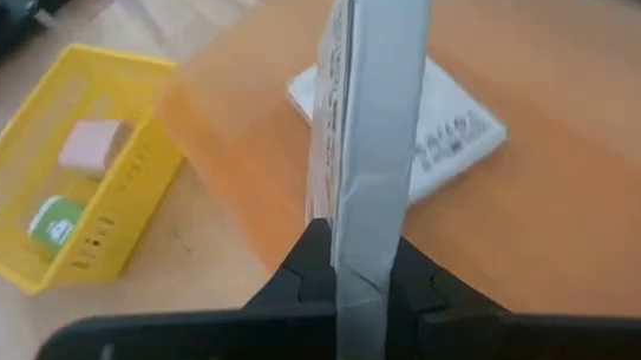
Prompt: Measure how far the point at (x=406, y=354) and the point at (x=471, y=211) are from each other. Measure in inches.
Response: 6.4 in.

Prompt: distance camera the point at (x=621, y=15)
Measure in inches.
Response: 9.3 in.

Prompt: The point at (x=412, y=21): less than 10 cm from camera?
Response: Yes.

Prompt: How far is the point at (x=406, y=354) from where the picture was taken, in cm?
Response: 6.8 cm.

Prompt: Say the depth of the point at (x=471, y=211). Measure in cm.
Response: 21.4 cm.

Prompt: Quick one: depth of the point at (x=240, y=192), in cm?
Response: 25.9 cm.

